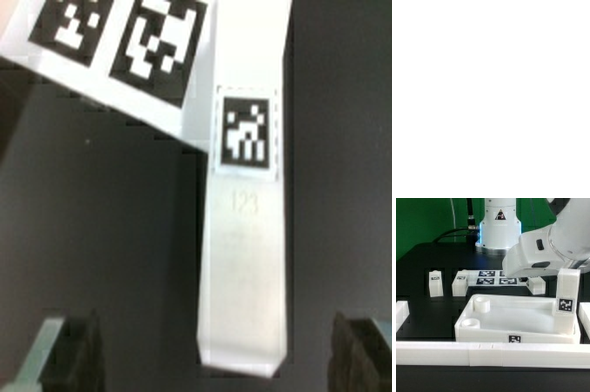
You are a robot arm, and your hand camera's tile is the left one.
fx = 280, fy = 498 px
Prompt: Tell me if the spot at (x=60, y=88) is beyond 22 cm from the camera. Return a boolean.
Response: false

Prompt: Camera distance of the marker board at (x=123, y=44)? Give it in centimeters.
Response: approximately 17.6 cm

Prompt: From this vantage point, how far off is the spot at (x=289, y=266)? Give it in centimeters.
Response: approximately 13.2 cm

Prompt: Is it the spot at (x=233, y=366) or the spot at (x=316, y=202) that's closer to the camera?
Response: the spot at (x=233, y=366)

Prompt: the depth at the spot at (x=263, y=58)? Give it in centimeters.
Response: approximately 12.7 cm

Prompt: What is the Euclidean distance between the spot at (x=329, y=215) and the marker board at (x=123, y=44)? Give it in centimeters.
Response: approximately 13.3 cm

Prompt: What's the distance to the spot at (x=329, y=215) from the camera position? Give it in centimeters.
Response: approximately 13.7 cm

